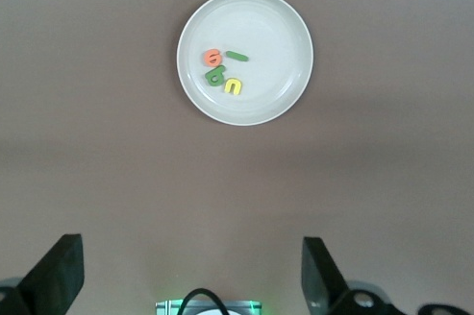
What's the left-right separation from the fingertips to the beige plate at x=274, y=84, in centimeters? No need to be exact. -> right by 10 cm
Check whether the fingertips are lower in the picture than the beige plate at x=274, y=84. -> yes
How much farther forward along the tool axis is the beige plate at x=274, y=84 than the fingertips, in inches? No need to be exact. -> around 16 in
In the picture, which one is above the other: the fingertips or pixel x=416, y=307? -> the fingertips
